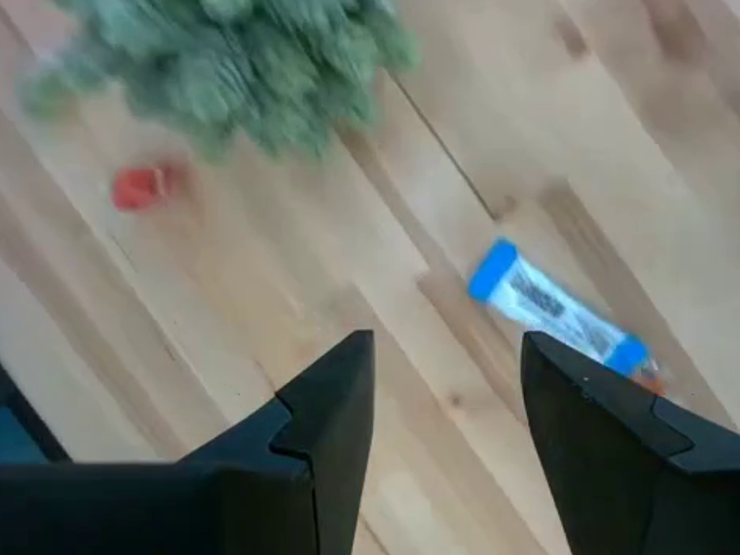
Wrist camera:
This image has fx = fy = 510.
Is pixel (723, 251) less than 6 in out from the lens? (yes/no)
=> No.
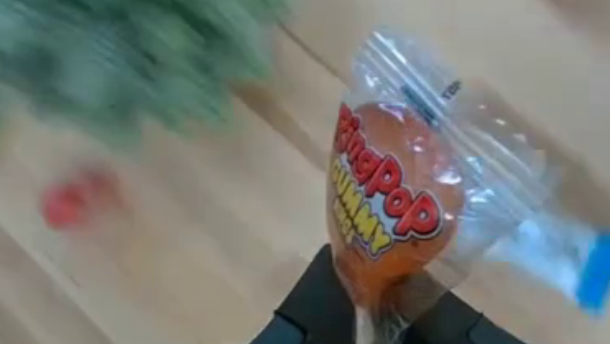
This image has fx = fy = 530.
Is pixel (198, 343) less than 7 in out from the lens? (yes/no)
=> No.
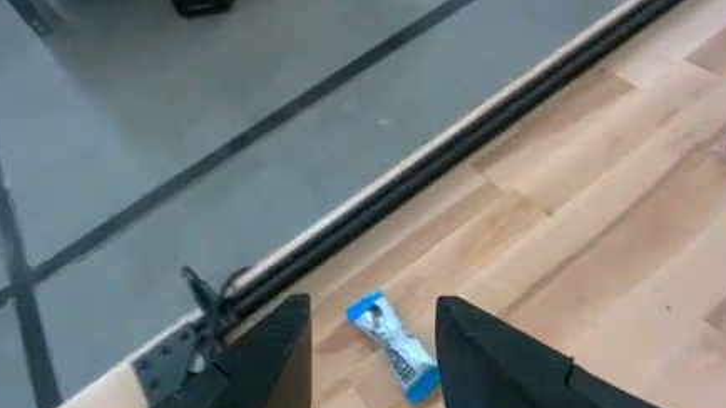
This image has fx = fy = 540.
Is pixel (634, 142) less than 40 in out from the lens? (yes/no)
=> Yes.
